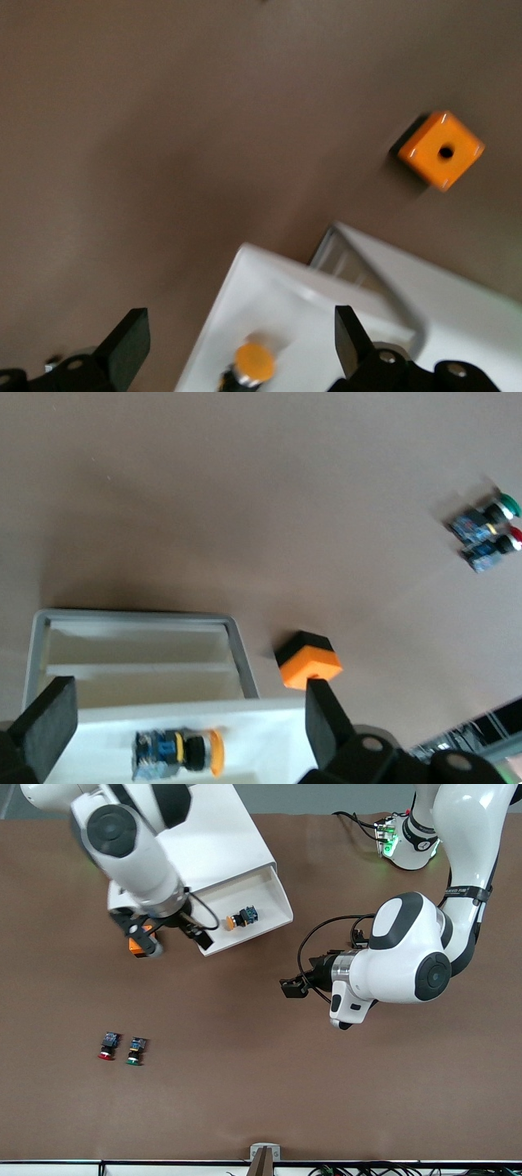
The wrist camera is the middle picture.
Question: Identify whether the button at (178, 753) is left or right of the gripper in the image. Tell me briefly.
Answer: The button at (178, 753)? left.

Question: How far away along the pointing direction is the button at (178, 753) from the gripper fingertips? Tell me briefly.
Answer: I'd say 6.2 inches.

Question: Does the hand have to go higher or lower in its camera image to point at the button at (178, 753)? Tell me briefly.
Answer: Down, toward the button at (178, 753).

